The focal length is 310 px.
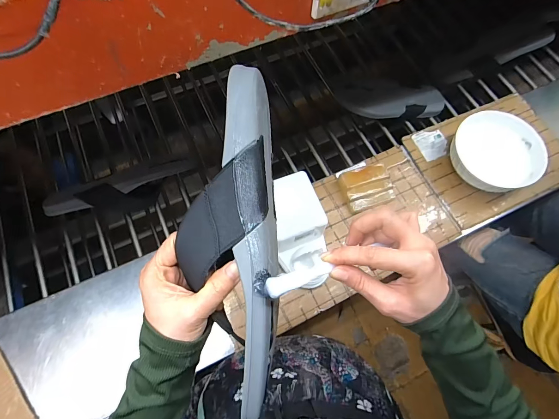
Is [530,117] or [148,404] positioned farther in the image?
[530,117]

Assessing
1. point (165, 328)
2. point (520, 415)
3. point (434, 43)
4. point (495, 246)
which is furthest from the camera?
point (434, 43)

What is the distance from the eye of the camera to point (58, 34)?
0.224 meters

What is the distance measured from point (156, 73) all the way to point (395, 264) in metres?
0.275

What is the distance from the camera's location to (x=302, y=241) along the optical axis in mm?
546

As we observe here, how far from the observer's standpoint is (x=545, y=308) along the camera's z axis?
2.145 ft

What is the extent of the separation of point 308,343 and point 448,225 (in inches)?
15.32

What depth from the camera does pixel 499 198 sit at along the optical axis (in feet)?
2.194

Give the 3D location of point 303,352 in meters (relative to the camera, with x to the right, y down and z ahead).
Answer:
(0.033, 0.198, 0.428)

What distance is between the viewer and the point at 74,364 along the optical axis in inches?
21.69

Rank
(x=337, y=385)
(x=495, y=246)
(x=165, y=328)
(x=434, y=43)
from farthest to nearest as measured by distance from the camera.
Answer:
(x=434, y=43) > (x=495, y=246) > (x=337, y=385) > (x=165, y=328)

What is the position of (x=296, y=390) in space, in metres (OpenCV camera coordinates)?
(0.021, 0.217, 0.372)

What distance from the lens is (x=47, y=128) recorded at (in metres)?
1.013

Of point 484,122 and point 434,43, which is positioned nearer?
point 484,122

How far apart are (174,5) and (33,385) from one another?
634 mm

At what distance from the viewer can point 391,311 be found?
254mm

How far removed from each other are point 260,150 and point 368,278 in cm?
14.2

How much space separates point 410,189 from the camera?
667 mm

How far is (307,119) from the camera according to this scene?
122.3 centimetres

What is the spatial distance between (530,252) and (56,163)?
138.3cm

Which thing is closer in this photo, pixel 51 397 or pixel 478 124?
pixel 51 397

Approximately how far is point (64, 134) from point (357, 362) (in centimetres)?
114.5

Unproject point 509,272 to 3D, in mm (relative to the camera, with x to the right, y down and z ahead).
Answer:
(520, 143, 702)
